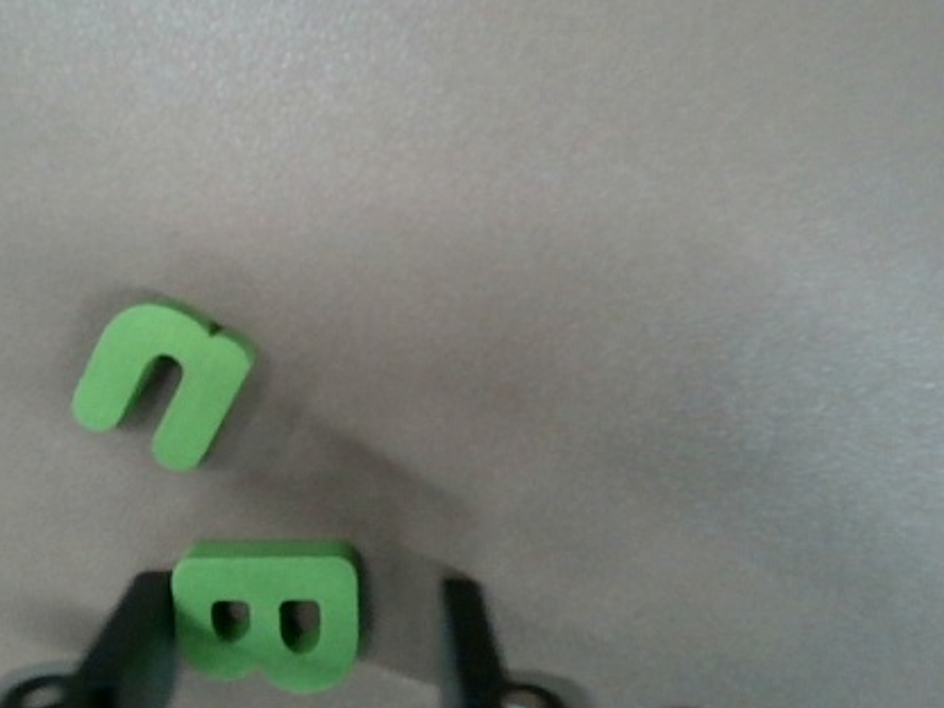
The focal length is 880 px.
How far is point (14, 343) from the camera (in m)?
0.150
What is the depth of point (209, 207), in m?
0.146
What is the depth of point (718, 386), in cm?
15.0
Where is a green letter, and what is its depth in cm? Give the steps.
Location: (271, 607)
Edges: (175, 617), (359, 617)
Size in pixels = 359 - 175 = 184 px
Physical size: about 3.1 cm
Depth = focal length * physical size / size in pixels = 880 * 3.1 / 184 = 14.8 cm
